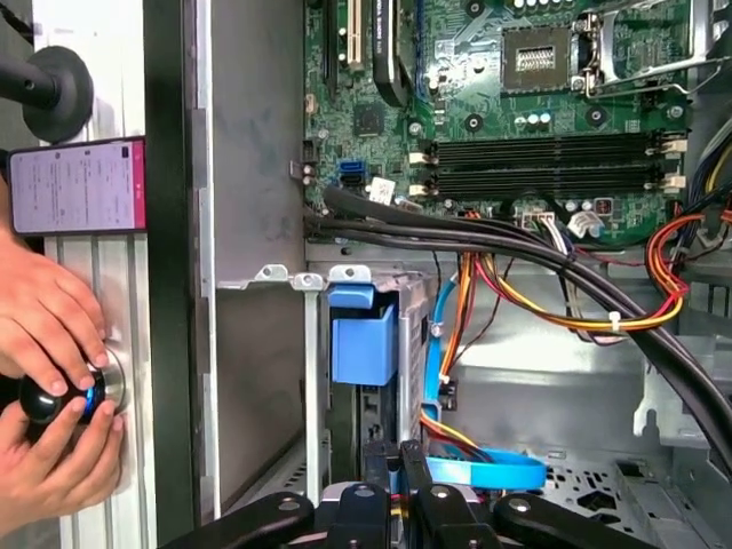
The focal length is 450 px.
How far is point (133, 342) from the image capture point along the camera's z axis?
0.399m

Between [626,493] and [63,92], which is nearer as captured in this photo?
[626,493]

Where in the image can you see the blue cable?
(480, 471)

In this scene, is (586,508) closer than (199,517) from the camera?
No

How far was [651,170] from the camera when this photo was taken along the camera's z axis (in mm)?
266

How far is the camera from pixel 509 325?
1.046ft

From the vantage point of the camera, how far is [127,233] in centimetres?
38.8

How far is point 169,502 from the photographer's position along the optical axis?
7.40 inches

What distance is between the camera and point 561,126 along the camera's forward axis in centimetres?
28.6

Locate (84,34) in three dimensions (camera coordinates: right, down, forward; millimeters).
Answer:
(-249, -216, 395)

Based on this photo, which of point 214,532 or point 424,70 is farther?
point 424,70

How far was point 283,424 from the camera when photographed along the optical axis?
299 mm

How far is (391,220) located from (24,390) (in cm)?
34.1

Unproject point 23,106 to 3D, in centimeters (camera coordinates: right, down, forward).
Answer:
(-30.9, -15.6, 40.3)

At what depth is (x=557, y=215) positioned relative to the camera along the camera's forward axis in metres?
0.274

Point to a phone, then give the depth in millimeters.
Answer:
(80, 184), 391 millimeters

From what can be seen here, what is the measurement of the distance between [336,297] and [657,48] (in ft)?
0.841

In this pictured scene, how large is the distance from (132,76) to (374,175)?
0.240 m

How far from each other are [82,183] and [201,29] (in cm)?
27.8
